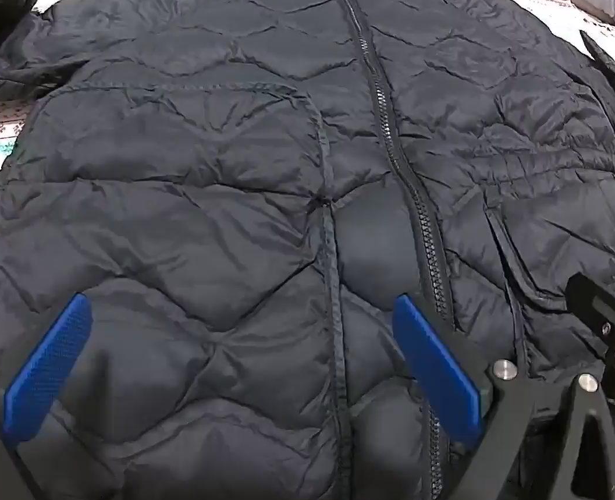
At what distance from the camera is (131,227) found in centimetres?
19.0

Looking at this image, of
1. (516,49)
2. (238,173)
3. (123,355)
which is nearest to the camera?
(123,355)

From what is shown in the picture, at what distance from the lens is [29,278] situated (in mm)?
159

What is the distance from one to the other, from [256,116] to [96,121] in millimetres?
118

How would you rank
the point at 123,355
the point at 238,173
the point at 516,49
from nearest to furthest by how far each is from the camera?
the point at 123,355
the point at 238,173
the point at 516,49

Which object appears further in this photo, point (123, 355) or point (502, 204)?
point (502, 204)

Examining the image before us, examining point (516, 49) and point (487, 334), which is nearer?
point (487, 334)

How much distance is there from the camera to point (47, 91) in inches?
8.91

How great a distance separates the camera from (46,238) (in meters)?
0.17

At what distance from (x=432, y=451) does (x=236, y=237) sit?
0.534 feet

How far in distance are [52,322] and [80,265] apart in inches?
4.13

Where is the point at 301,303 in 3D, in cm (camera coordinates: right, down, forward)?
(-0.3, 2.9, 19.3)

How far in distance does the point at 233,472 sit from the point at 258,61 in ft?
0.94

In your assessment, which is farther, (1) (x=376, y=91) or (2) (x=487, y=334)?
(1) (x=376, y=91)

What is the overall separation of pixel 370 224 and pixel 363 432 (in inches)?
4.61

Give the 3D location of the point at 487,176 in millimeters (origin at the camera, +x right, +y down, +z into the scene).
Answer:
(134, -48, 235)

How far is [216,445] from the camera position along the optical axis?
0.15 meters

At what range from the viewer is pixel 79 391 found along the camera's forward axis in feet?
0.47

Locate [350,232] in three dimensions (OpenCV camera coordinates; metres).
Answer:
(0.025, -0.010, 0.208)

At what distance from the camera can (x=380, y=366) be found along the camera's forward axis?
0.18m

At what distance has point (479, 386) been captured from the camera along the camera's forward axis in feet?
0.25

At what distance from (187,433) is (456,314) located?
156 mm

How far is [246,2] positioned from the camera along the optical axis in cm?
28.8
